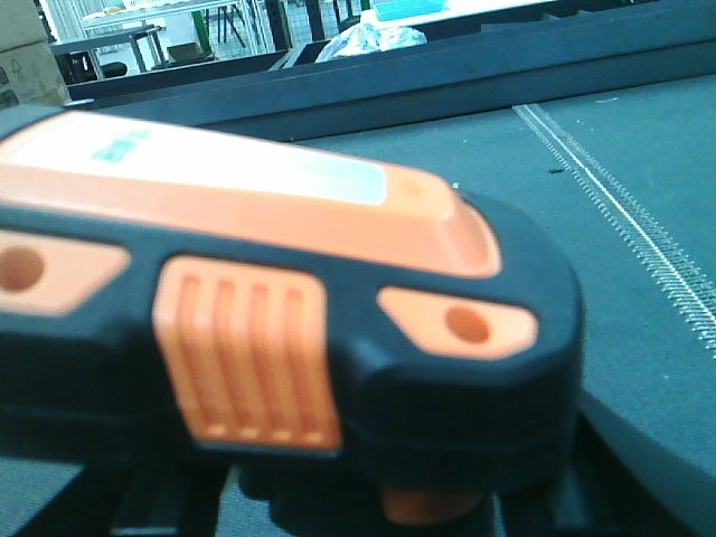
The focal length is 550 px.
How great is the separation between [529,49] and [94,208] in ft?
2.216

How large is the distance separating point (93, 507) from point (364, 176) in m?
0.063

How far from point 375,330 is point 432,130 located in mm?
623

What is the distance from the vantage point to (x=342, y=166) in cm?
9.4

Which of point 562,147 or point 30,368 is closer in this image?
point 30,368

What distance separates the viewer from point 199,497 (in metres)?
0.083

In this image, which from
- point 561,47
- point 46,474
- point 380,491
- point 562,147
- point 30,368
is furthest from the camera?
point 561,47

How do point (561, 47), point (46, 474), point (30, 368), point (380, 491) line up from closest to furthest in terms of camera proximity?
point (30, 368) < point (380, 491) < point (46, 474) < point (561, 47)

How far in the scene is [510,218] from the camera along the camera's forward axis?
0.293 feet

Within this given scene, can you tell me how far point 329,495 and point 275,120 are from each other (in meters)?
0.663

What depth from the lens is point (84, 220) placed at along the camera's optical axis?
0.069 meters

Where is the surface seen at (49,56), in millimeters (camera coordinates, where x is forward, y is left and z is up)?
(990, 536, 341)

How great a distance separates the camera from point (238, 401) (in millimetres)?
67

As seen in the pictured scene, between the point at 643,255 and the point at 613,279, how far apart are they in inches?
1.34

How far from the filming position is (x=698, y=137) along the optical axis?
1.671ft

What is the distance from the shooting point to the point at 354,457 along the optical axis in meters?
0.069

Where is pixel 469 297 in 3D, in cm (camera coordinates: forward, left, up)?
(7.0, -1.5, -0.6)

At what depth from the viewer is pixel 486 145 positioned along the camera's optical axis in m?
0.587

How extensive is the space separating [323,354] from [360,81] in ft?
2.152

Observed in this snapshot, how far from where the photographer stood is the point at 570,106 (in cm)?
64.8

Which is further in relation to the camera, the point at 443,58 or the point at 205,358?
the point at 443,58

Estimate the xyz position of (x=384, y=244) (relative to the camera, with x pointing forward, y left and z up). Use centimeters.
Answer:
(7.5, -0.4, 0.1)

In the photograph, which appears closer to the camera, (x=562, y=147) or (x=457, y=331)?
(x=457, y=331)
